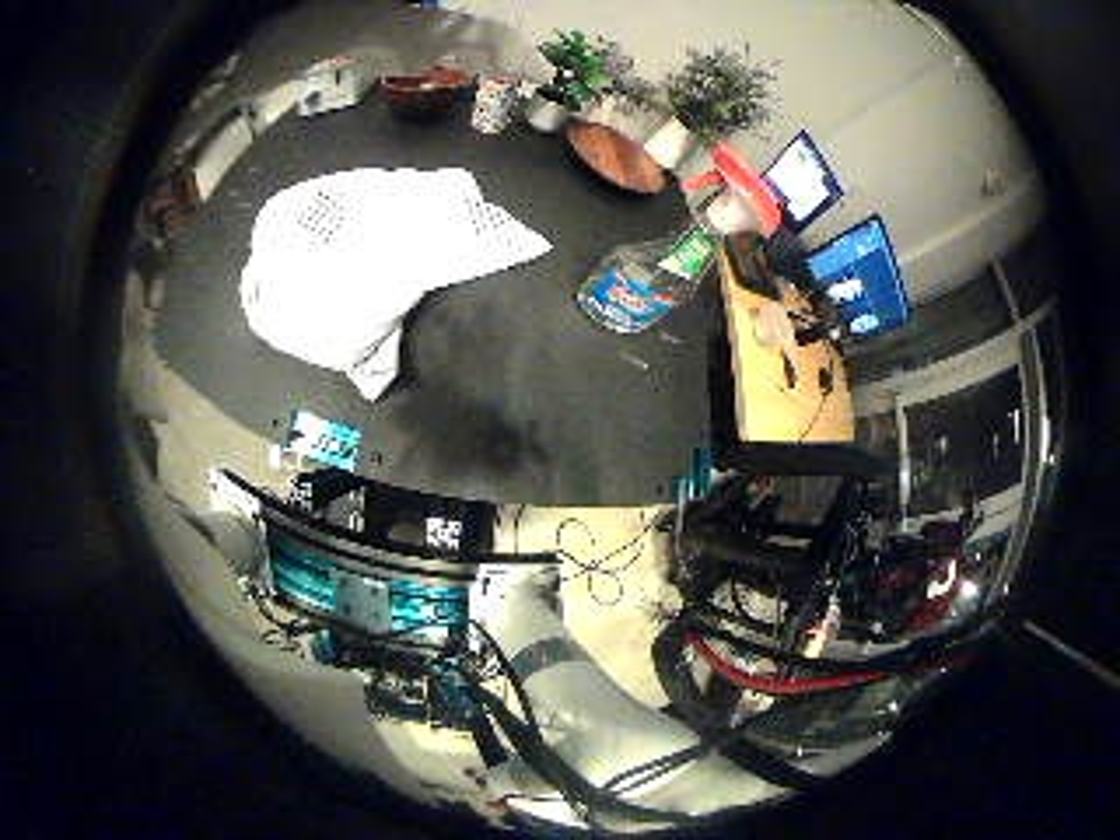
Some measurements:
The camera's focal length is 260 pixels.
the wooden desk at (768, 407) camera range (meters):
0.58
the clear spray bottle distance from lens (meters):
0.31
